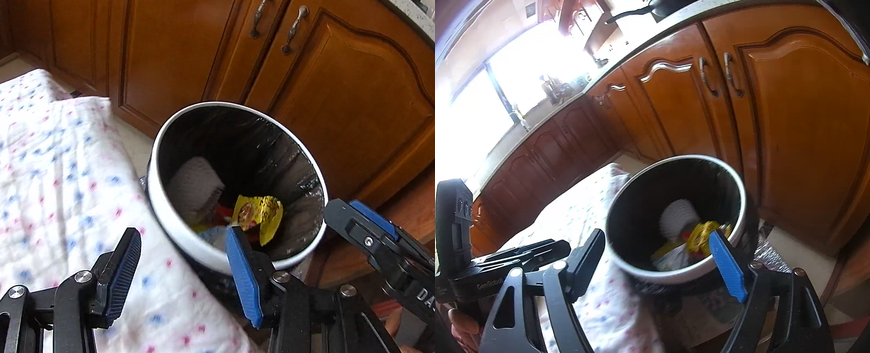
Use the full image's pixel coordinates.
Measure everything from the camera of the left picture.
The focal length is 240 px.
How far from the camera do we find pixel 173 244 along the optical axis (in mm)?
193

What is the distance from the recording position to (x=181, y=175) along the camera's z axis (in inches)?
11.96

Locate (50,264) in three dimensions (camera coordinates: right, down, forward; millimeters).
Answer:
(-130, 72, 143)

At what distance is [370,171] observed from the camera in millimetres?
473

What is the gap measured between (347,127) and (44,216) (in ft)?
1.748

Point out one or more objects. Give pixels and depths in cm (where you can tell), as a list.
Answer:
- round bin (284, 258)
- yellow snack wrapper (259, 214): 27.8 cm
- white foam net (198, 182)

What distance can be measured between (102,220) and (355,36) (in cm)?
48.0

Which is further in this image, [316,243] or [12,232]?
[316,243]

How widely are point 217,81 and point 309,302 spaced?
52.8 centimetres

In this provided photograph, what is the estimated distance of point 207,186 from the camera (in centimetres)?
31.6

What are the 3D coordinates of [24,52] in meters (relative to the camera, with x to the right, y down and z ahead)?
(-1.010, -0.686, 0.818)

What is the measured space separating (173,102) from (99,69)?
1.048 ft

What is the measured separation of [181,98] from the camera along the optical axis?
60.4cm

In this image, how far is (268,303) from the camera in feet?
0.237

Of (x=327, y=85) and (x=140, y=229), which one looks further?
(x=327, y=85)

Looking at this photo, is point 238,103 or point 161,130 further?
point 238,103

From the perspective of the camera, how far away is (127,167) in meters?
0.222

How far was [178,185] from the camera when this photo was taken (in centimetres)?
30.1
